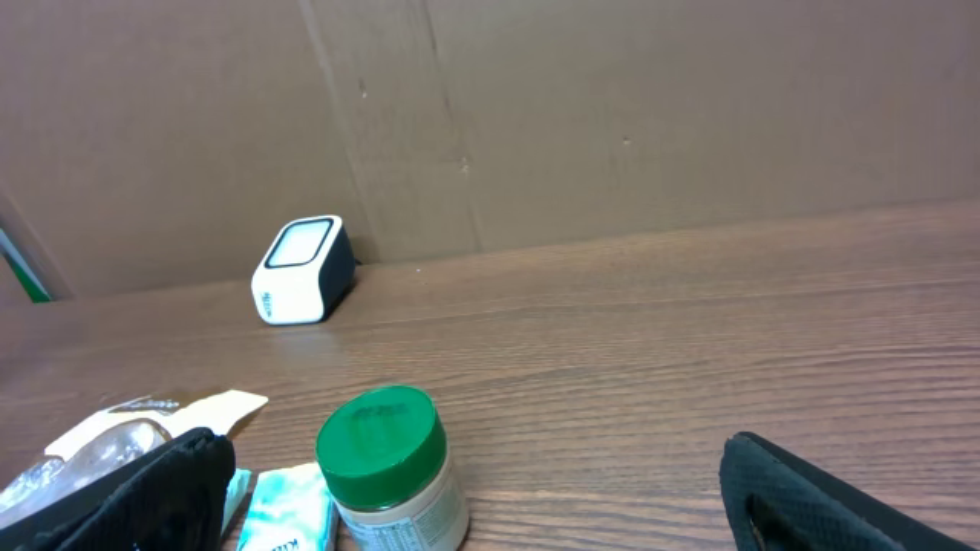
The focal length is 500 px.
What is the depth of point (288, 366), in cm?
49.8
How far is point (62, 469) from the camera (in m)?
0.36
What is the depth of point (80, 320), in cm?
74.3
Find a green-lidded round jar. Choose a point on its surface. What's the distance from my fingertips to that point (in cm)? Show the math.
Where the fingertips would meet: pixel (484, 455), depth ≈ 9.5 cm
Green-lidded round jar: pixel (383, 446), depth ≈ 24.9 cm
Ahead = object depth - fingertip depth = 24.9 - 9.5 = 15.4 cm
Right of the fingertips ≈ -5.1 cm
Down from the fingertips ≈ 5.2 cm
Total distance = √(ahead² + right² + down²) = √(15.4² + (-5.1)² + 5.2²) = 17.0 cm
